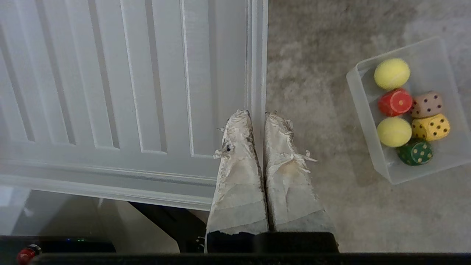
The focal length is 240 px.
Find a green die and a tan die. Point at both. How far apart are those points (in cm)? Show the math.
Green die: pixel (415, 152), depth ≈ 50.1 cm
Tan die: pixel (427, 104), depth ≈ 49.2 cm
Difference across the image ≈ 10.2 cm
Depth difference = 50.1 − 49.2 = 0.9 cm
Total distance = √(difference across the image² + depth difference²) = √(10.2² + 0.9²) = 10.2 cm
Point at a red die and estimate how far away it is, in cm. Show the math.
Position in the image: (396, 102)
Edge pixels: (389, 91), (401, 115)
Size in the image = √((401 − 389)² + (115 − 91)²) = 27 px
Actual size ≈ 5.5 cm
Depth = focal length × actual size / size in the image = 240 × 5.5 / 27 = 48.9 cm
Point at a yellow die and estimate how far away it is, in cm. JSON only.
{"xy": [430, 127], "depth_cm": 49.4}
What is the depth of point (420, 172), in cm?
49.1
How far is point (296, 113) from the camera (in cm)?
56.2
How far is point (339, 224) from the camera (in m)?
0.57
